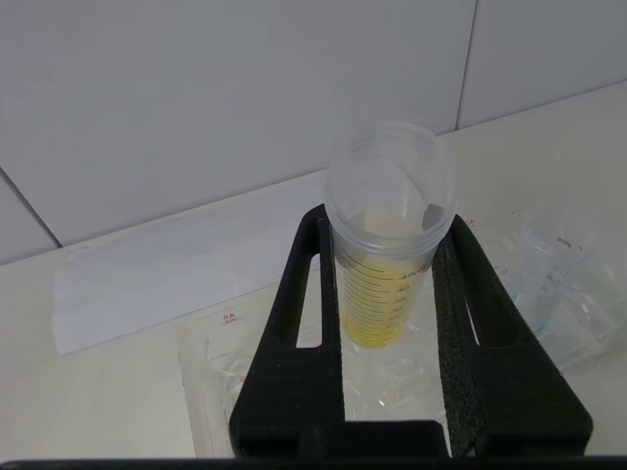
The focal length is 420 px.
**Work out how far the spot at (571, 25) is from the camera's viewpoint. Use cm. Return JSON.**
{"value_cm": 40.6}

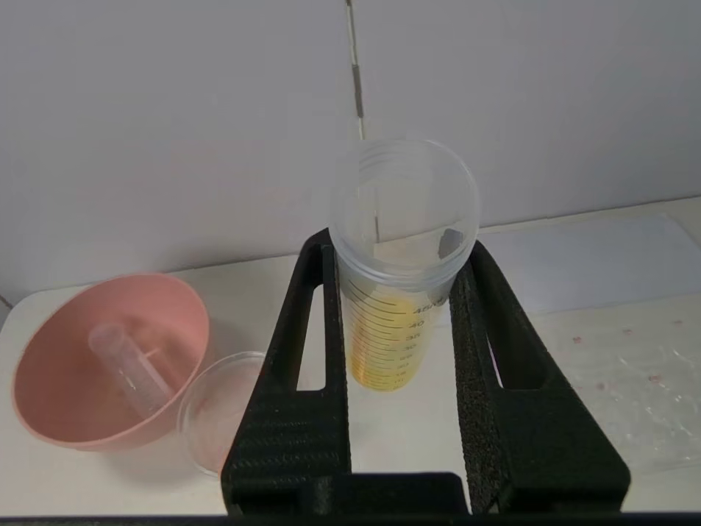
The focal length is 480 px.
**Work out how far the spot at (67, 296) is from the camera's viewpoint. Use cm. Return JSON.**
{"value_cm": 50.2}

